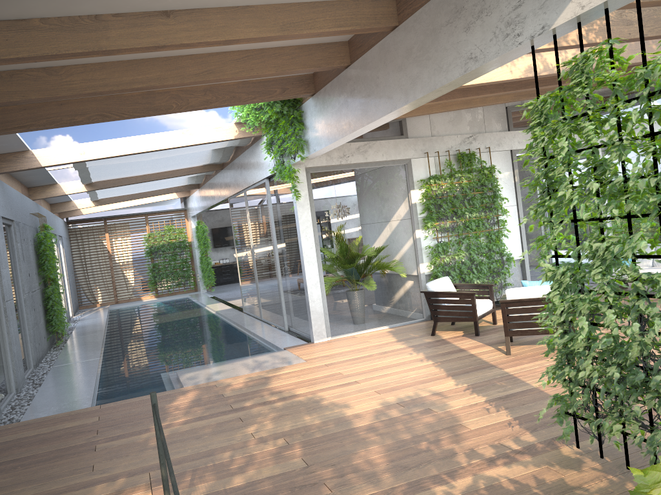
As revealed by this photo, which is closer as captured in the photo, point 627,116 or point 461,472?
point 627,116

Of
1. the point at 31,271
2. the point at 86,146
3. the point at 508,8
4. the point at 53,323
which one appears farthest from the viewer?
the point at 53,323

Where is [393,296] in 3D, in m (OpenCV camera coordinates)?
(1.01, 0.79, 9.18)

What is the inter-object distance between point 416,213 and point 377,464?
18.9ft

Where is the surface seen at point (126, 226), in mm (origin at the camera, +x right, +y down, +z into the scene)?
(-7469, -769, 20995)

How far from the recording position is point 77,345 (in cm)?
1158

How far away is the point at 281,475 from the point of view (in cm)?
404

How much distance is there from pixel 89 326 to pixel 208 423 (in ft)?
33.9

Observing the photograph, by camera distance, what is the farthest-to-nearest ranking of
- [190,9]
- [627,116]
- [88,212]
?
[88,212], [190,9], [627,116]

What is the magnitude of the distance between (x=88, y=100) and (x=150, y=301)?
14.4 meters

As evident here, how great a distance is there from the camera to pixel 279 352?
8289mm

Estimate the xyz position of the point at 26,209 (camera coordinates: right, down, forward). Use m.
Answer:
(-5.76, -0.71, 10.83)

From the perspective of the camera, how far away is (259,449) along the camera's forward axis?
460 centimetres

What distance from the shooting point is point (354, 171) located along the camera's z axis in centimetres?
896

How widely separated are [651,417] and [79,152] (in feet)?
27.0

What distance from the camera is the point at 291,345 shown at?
8867 millimetres

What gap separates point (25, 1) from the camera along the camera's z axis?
3826 millimetres

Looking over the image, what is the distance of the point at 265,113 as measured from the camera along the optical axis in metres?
8.02

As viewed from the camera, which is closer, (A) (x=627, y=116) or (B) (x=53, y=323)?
(A) (x=627, y=116)

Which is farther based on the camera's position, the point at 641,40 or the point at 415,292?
the point at 415,292

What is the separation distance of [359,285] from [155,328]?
6.25 metres

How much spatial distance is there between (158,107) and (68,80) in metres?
1.47

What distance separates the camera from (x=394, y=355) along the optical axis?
721cm
